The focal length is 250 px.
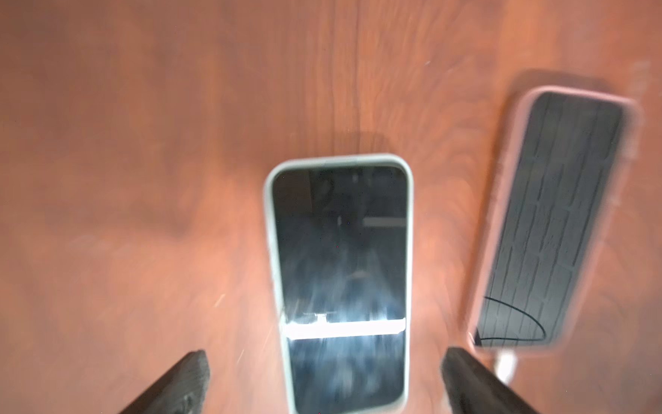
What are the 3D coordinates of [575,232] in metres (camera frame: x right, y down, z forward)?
(0.164, 0.016, 0.171)

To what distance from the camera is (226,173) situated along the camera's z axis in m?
0.134

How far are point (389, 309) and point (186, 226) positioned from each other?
130 mm

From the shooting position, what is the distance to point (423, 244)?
6.22 inches

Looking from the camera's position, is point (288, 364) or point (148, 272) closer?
point (148, 272)

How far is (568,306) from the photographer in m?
0.183

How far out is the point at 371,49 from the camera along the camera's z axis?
13.4 centimetres

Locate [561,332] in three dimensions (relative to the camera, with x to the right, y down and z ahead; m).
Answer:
(0.170, 0.087, 0.187)

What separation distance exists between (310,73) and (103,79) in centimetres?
9.8

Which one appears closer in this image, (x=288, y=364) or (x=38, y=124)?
(x=38, y=124)

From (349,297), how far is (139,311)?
0.395 feet

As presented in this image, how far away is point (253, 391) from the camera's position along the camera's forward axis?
6.23 inches

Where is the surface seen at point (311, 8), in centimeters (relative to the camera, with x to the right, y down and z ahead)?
(-1.0, -9.2, 12.7)

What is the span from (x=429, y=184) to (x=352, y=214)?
0.049m

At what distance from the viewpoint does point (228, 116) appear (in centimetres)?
13.0

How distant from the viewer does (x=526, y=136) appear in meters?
0.153

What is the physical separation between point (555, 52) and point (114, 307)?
0.930 ft

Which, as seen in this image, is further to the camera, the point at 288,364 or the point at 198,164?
the point at 288,364

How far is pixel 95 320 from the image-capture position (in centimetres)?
13.6

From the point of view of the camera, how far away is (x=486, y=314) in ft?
0.568

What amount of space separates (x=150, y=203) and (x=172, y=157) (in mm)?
26
